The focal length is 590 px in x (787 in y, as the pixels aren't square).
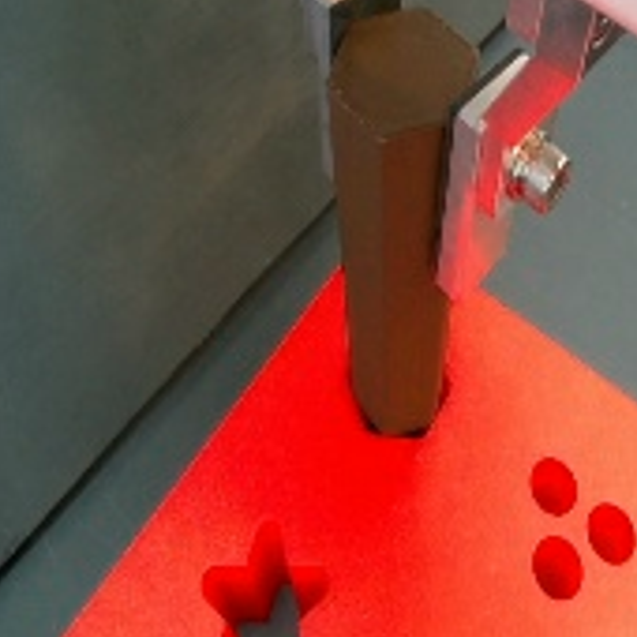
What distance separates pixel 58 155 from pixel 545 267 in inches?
8.74

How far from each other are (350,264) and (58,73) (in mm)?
157

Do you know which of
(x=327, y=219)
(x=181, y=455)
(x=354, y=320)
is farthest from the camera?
(x=327, y=219)

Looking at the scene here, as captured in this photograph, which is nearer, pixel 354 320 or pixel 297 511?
pixel 354 320

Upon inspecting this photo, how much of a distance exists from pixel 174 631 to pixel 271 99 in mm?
186

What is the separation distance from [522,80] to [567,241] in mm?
212

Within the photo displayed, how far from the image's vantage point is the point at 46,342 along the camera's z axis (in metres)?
0.241

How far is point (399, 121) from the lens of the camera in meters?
0.112

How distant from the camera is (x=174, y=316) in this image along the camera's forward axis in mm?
266

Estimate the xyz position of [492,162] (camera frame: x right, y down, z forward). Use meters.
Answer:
(0.032, -0.022, 0.106)

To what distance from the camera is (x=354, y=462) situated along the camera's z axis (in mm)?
193

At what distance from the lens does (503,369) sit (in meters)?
0.204

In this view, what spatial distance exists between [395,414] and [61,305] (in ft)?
0.471

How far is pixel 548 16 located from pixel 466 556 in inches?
4.91

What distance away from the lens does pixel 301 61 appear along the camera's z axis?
0.293 meters

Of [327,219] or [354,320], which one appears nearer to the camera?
[354,320]

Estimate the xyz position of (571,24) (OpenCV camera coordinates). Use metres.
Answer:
(0.040, -0.035, 0.090)

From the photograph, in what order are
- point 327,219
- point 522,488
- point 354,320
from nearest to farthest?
point 354,320 → point 522,488 → point 327,219

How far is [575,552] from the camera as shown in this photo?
0.174 m

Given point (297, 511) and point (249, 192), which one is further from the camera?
point (249, 192)

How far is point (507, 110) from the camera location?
3.99 inches

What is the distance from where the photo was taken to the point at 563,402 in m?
0.196

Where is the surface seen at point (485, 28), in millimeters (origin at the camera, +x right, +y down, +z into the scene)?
(103, -134, 353)
